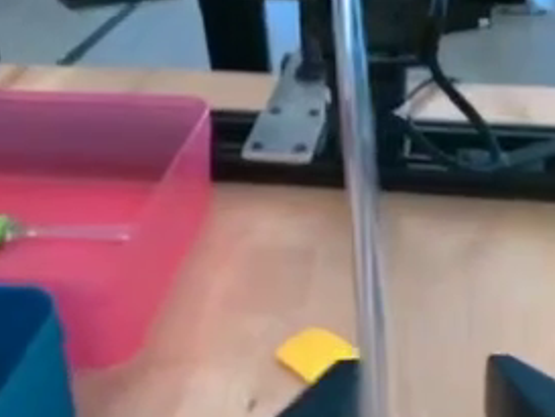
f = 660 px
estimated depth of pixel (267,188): 0.466 m.
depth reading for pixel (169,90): 0.596 m.
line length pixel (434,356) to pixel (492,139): 0.176 m.
